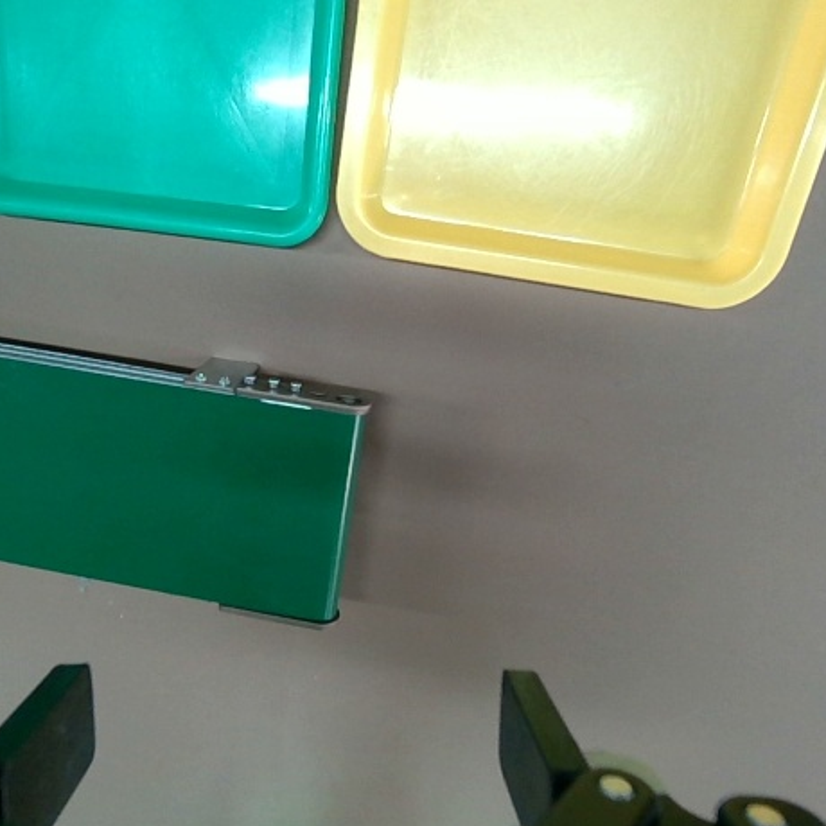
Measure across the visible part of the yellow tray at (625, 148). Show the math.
True span ≈ 26.6 cm
Opposite edges: (342, 153), (821, 153)
Apparent span = 821 - 342 = 479 px
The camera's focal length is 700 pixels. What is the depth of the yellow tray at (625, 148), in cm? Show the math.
Distance = focal length · true span / apparent span = 700 · 26.6 / 479 = 38.9 cm
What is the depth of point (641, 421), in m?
0.466
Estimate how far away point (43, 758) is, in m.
0.126
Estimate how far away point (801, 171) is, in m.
0.383
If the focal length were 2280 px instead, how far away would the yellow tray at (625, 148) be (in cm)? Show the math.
Distance = focal length · true span / apparent span = 2280 · 26.6 / 479 = 126.6 cm
